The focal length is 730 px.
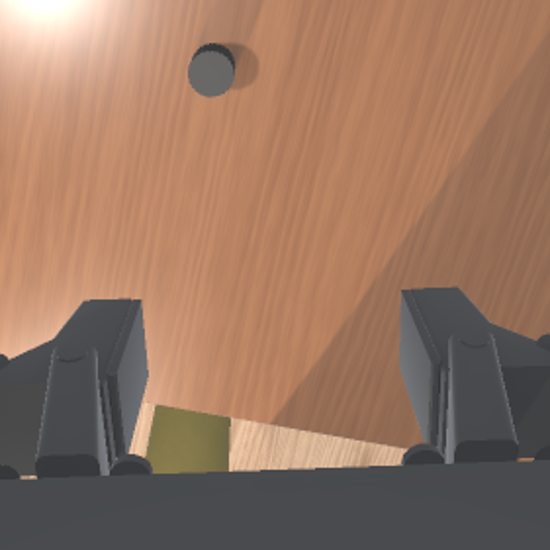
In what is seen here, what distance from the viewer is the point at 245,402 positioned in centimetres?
55.2

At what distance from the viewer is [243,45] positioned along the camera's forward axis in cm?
43.6

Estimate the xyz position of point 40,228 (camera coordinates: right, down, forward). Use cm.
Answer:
(-15.6, -3.1, 48.5)

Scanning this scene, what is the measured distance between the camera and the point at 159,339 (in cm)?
52.6

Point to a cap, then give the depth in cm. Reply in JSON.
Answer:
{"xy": [212, 69], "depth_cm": 41.2}

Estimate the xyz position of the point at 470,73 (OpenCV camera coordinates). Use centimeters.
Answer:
(12.2, -12.6, 44.8)

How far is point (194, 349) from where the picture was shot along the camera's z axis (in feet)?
1.741

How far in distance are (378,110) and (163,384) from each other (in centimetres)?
24.9

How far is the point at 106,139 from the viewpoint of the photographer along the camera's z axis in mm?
460

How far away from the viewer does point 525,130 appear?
0.466 metres

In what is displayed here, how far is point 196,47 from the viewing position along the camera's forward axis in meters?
0.436

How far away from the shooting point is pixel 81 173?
0.469 metres
